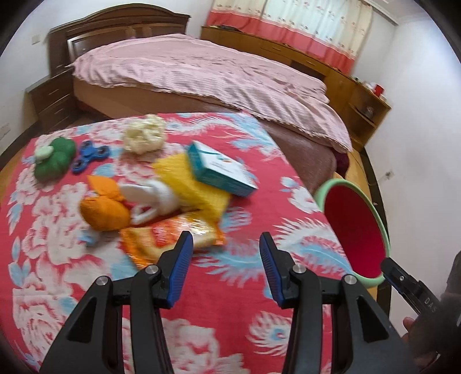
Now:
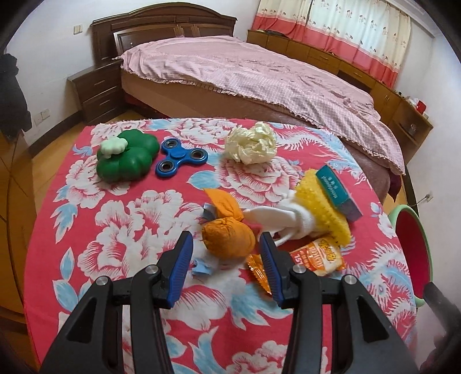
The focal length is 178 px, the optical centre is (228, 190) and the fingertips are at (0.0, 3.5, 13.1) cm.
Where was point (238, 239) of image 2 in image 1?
[103, 212]
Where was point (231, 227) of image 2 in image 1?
[98, 202]
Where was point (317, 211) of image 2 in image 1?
[173, 184]
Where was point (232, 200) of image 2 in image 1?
[112, 183]
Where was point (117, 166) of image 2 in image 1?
[45, 168]
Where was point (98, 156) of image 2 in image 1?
[35, 163]
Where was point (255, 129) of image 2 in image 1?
[142, 121]
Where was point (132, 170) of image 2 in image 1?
[55, 170]
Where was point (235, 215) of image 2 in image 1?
[109, 194]
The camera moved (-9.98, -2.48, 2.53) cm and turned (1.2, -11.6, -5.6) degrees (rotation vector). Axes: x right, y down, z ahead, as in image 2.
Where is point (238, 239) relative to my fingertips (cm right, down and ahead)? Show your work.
Same point in image 1: (103, 212)
Lens distortion: too large to triangulate
Estimated depth ≈ 13.5 cm
Right of the camera = (x - centre x) × depth / focal length = (238 - 228) × 13.5 / 178 = 0.8 cm
Down from the camera = (y - centre y) × depth / focal length = (239 - 190) × 13.5 / 178 = 3.7 cm
Offset = (right, down, depth) - fingertips = (0.8, 3.7, 13.5) - (0.0, 3.5, 13.1) = (0.8, 0.2, 0.4) cm
Between the fingers? yes
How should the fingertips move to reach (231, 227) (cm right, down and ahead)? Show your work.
Same point in image 1: (98, 202)
Lens distortion: too large to triangulate
Estimated depth ≈ 13.6 cm
Right of the camera = (x - centre x) × depth / focal length = (231 - 228) × 13.6 / 178 = 0.2 cm
Down from the camera = (y - centre y) × depth / focal length = (227 - 190) × 13.6 / 178 = 2.8 cm
Offset = (right, down, depth) - fingertips = (0.2, 2.8, 13.6) - (0.0, 3.5, 13.1) = (0.2, -0.7, 0.5) cm
Between the fingers? maybe
